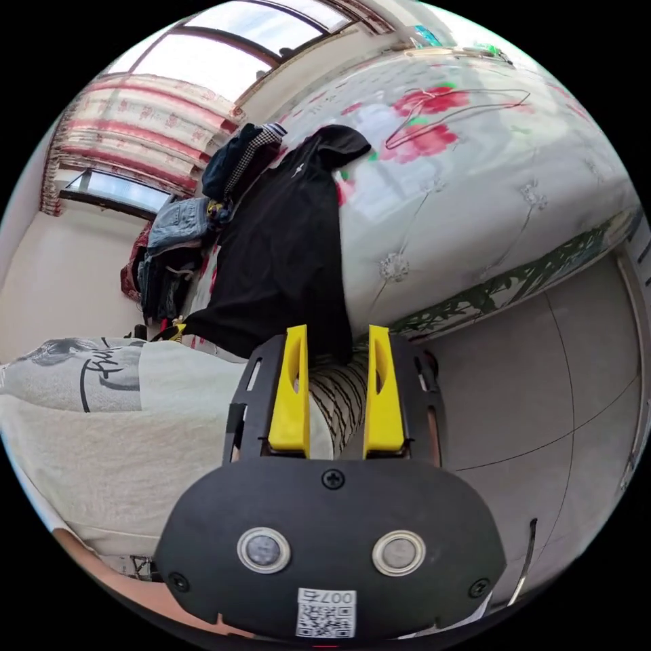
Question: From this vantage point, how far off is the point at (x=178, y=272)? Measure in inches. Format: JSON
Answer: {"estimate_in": 34.7}

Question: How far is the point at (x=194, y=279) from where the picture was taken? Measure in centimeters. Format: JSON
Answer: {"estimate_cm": 97.1}

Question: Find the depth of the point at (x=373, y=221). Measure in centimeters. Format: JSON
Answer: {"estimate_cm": 21.2}

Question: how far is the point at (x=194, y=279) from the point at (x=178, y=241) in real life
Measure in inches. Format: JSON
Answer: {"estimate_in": 12.0}

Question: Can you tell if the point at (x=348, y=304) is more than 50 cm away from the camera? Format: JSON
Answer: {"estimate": false}

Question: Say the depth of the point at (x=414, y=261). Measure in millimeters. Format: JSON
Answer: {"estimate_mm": 183}

